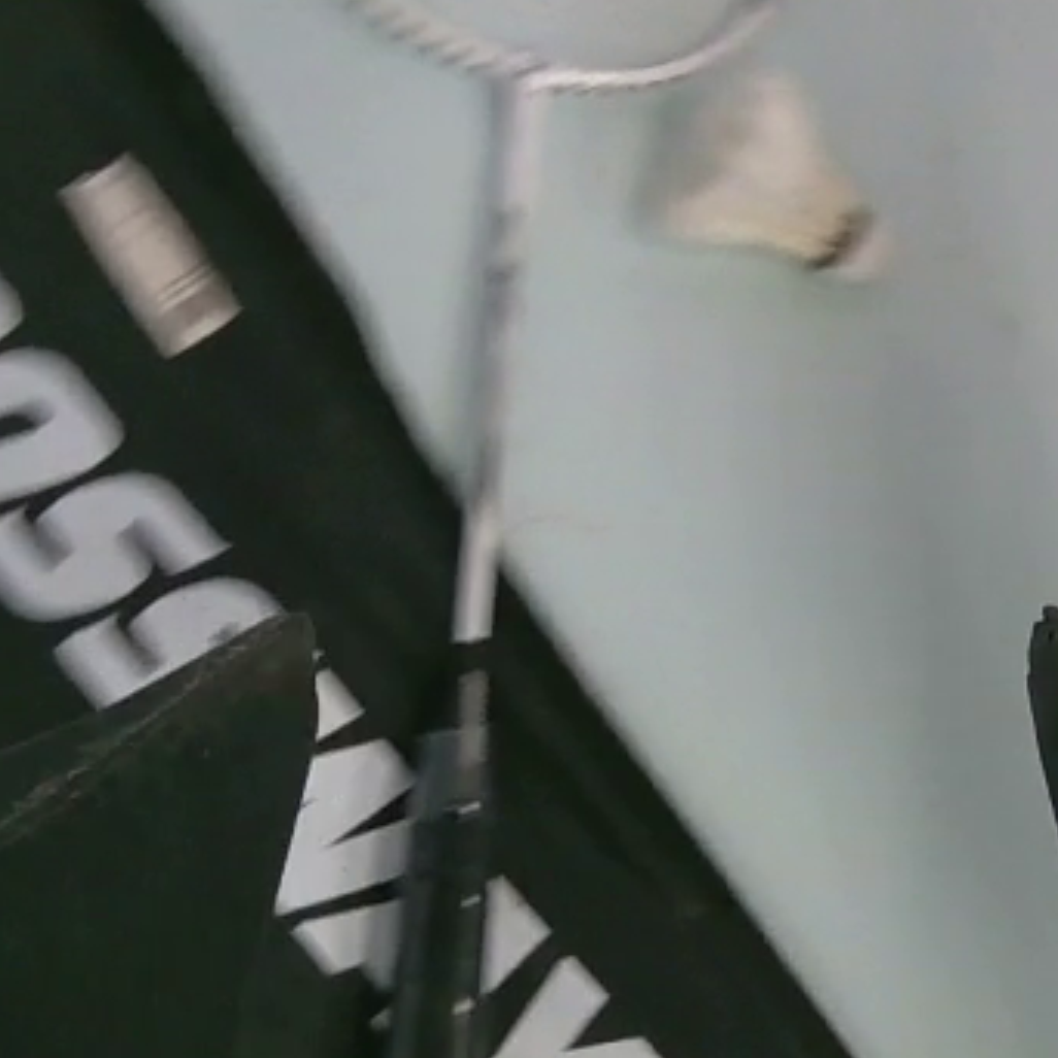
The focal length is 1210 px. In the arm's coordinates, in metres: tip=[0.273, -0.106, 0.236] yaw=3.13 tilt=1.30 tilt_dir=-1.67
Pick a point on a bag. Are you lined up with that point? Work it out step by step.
Bag: at (41, 412)
Going straight down, the gripper lands at: (447, 853)
Offset right in the image ≈ -0.126 m
Offset up in the image ≈ 0.123 m
Image right, in the arm's axes = (cos(yaw), sin(yaw)) = (cos(3.13), sin(3.13)) = (-1.000, 0.012)
Image up, in the arm's axes = (-sin(yaw), cos(yaw)) = (-0.012, -1.000)
Move = offset right · image right + offset up · image up = -0.126 · (-1.000, 0.012) + 0.123 · (-0.012, -1.000) = (0.125, -0.125) m
New position = tip + move = (0.273, -0.106) + (0.125, -0.125) = (0.398, -0.231) m
Distance to move = √(0.125² + (-0.125)²) = 0.177 m
Lined up (within 0.02 m)? 0.177 ≥ 0.02, so no
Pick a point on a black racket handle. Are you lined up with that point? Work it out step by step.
Black racket handle: at (434, 1056)
Going straight down, the gripper lands at: (447, 853)
Offset right in the image ≈ 0.001 m
Offset up in the image ≈ -0.051 m
Image right, in the arm's axes = (cos(yaw), sin(yaw)) = (cos(3.13), sin(3.13)) = (-1.000, 0.012)
Image up, in the arm's axes = (-sin(yaw), cos(yaw)) = (-0.012, -1.000)
Move = offset right · image right + offset up · image up = 0.001 · (-1.000, 0.012) + (-0.051) · (-0.012, -1.000) = (0.000, 0.051) m
New position = tip + move = (0.273, -0.106) + (0.000, 0.051) = (0.273, -0.055) m
Distance to move = √(0.000² + 0.051²) = 0.051 m
Lined up (within 0.02 m)? 0.051 ≥ 0.02, so no
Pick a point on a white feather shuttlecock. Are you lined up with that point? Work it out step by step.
White feather shuttlecock: at (756, 180)
Going straight down, the gripper lands at: (447, 853)
Offset right in the image ≈ 0.086 m
Offset up in the image ≈ 0.227 m
Image right, in the arm's axes = (cos(yaw), sin(yaw)) = (cos(3.13), sin(3.13)) = (-1.000, 0.012)
Image up, in the arm's axes = (-sin(yaw), cos(yaw)) = (-0.012, -1.000)
Move = offset right · image right + offset up · image up = 0.086 · (-1.000, 0.012) + 0.227 · (-0.012, -1.000) = (-0.089, -0.226) m
New position = tip + move = (0.273, -0.106) + (-0.089, -0.226) = (0.184, -0.332) m
Distance to move = √((-0.089)² + (-0.226)²) = 0.243 m
Lined up (within 0.02 m)? 0.243 ≥ 0.02, so no
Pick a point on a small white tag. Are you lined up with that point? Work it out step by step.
Small white tag: at (159, 267)
Going straight down, the gripper lands at: (447, 853)
Offset right in the image ≈ -0.101 m
Offset up in the image ≈ 0.172 m
Image right, in the arm's axes = (cos(yaw), sin(yaw)) = (cos(3.13), sin(3.13)) = (-1.000, 0.012)
Image up, in the arm's axes = (-sin(yaw), cos(yaw)) = (-0.012, -1.000)
Move = offset right · image right + offset up · image up = -0.101 · (-1.000, 0.012) + 0.172 · (-0.012, -1.000) = (0.099, -0.173) m
New position = tip + move = (0.273, -0.106) + (0.099, -0.173) = (0.372, -0.279) m
Distance to move = √(0.099² + (-0.173)²) = 0.199 m
Lined up (within 0.02 m)? 0.199 ≥ 0.02, so no
